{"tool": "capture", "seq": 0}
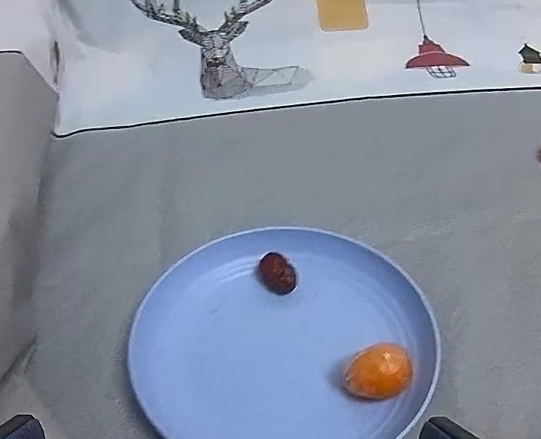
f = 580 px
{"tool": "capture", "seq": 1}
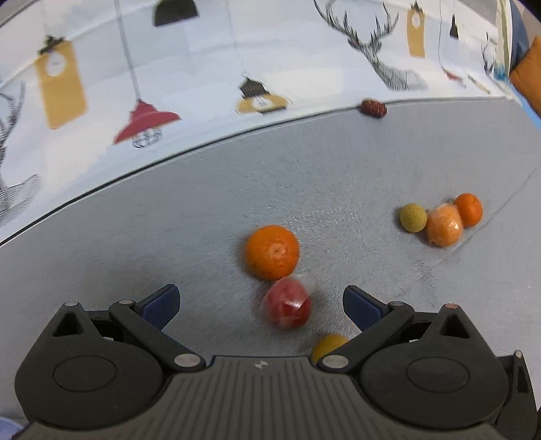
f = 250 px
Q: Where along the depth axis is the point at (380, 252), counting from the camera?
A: 7.4 in.
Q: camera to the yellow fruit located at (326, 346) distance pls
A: 5.6 in.
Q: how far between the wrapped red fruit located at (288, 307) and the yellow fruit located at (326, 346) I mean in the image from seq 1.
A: 1.4 in.
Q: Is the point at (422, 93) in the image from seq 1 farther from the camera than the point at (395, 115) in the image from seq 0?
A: No.
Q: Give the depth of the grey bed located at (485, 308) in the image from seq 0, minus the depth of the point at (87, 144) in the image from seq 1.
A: 6.4 in.
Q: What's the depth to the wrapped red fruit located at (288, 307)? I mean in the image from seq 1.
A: 5.8 in.
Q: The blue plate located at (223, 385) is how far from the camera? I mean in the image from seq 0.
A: 13.9 in.
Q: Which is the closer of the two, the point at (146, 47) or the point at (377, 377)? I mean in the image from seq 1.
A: The point at (377, 377).
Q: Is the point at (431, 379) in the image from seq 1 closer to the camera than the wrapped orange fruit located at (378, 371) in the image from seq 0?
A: Yes.
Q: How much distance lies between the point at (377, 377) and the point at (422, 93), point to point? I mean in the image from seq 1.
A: 17.3 in.
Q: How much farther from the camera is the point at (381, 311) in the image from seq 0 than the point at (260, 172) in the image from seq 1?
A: 6.7 in.
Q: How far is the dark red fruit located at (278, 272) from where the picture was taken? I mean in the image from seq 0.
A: 15.9 in.
